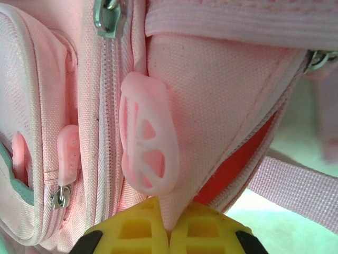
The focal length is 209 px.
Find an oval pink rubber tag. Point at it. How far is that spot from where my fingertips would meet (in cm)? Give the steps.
Where the fingertips would meet: pixel (170, 208), depth ≈ 9.3 cm
Oval pink rubber tag: pixel (148, 140), depth ≈ 7.0 cm
Ahead = object depth - fingertip depth = 7.0 - 9.3 = -2.3 cm
Right of the fingertips ≈ -0.8 cm
Down from the fingertips ≈ -3.2 cm
Straight-line distance = √(ahead² + right² + down²) = √((-2.3)² + (-0.8)² + (-3.2)²) = 4.0 cm
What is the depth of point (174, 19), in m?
0.07
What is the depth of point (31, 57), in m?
0.10
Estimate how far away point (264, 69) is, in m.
0.06
